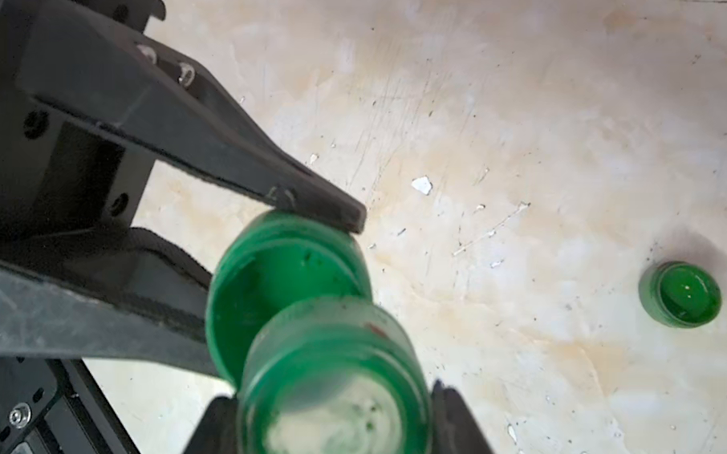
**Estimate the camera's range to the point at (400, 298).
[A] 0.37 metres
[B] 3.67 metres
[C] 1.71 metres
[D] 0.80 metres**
[A]

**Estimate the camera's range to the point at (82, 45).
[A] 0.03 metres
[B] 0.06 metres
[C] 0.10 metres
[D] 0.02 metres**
[C]

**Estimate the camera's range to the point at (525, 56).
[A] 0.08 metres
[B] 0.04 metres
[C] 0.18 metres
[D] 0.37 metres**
[D]

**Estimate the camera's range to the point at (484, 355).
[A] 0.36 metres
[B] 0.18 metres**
[A]

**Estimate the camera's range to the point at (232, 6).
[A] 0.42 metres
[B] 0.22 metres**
[A]

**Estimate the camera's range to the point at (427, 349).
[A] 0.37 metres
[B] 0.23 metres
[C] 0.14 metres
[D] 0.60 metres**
[A]

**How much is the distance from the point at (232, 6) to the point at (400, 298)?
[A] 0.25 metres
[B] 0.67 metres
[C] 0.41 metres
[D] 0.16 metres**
[A]

